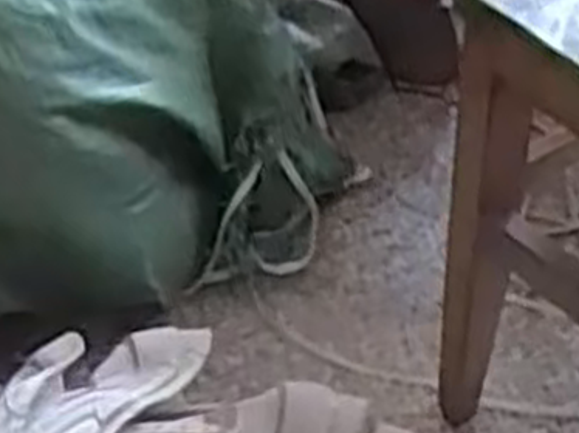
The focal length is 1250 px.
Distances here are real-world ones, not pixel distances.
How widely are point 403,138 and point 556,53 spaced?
0.63 metres

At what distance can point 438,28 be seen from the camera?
4.522ft

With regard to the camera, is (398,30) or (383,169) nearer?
(383,169)

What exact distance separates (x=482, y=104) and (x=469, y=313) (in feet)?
0.69

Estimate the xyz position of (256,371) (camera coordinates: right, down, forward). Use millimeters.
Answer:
(-28, 135, 1093)

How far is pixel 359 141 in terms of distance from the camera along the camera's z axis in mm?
1331

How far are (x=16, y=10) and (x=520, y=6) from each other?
0.43 metres

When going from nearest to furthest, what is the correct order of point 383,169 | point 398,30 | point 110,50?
point 110,50 → point 383,169 → point 398,30

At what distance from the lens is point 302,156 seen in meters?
1.14

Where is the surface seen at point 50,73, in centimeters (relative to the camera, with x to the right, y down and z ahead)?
(-17.8, -10.8, 97.0)

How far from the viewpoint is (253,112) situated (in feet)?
3.57

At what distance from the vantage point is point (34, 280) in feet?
3.42

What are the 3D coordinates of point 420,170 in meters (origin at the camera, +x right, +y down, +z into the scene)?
(0.134, -0.047, 1.270)

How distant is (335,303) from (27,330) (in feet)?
0.90

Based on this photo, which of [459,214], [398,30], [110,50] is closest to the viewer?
[459,214]

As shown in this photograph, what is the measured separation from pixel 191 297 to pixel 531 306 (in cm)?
31.0

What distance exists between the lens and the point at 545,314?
1120 millimetres

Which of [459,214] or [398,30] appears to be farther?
[398,30]

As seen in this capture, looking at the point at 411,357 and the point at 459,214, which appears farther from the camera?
the point at 411,357

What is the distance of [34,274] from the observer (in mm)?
1038

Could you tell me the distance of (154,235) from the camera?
104.5 cm

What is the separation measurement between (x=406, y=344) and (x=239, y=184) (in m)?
0.20

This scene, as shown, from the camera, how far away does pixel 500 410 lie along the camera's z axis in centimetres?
103.8
